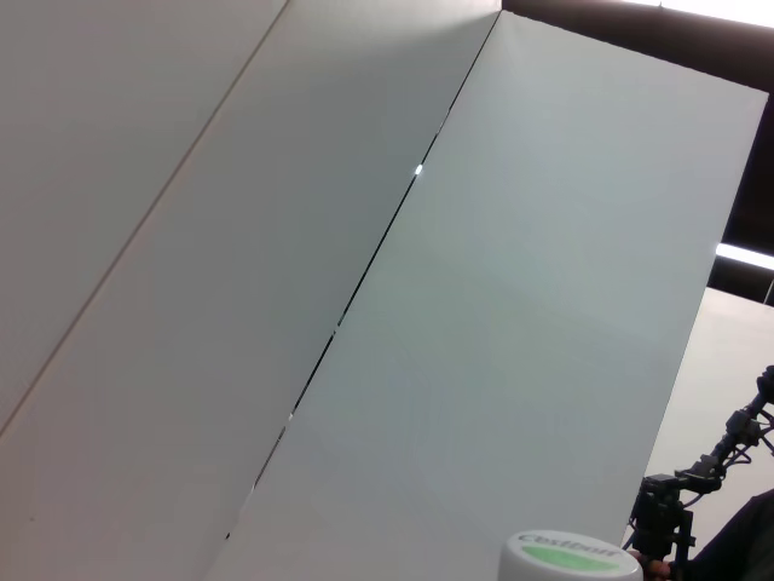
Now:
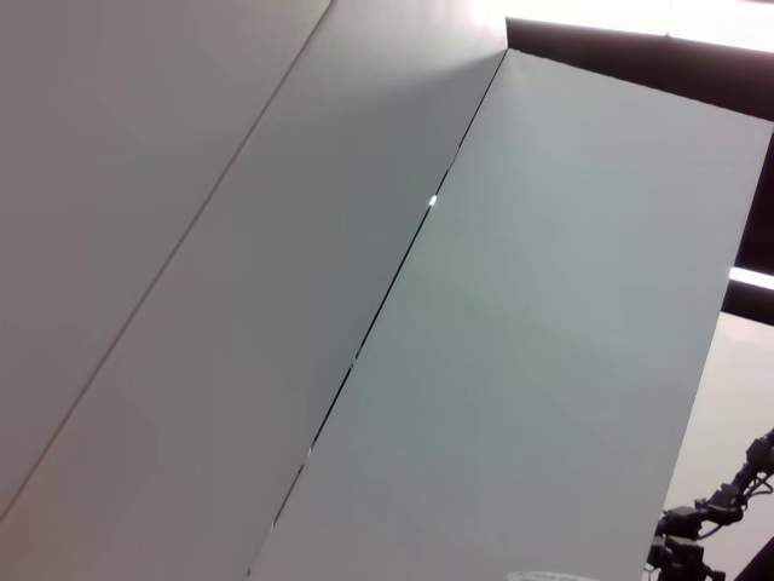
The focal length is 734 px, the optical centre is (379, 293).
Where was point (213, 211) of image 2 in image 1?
[191, 168]
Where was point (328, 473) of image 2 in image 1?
[308, 440]
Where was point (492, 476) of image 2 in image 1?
[473, 445]
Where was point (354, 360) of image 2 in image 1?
[337, 327]
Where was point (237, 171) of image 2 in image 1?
[217, 127]
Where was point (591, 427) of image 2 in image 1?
[574, 399]
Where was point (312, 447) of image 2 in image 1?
[293, 411]
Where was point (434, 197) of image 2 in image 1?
[420, 167]
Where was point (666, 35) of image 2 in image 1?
[660, 6]
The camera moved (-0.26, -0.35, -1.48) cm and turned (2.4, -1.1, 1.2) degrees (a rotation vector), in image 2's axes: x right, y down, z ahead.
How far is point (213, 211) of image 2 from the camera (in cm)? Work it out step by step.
In image 1: (191, 168)
Lens distortion: small
With the camera's turn undone = (191, 168) rotated by (-2.4, 1.1, -1.2) degrees = (205, 204)
Shift in x = 205 - 213 = -8 px, too small to triangulate
Depth ≈ 58.1 cm
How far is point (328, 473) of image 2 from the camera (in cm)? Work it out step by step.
In image 1: (308, 440)
Lens distortion: small
With the camera's turn undone = (308, 440) rotated by (-2.4, 1.1, -1.2) degrees = (325, 473)
Shift in x = 325 - 328 = -3 px, too small to triangulate
Depth ≈ 87.5 cm
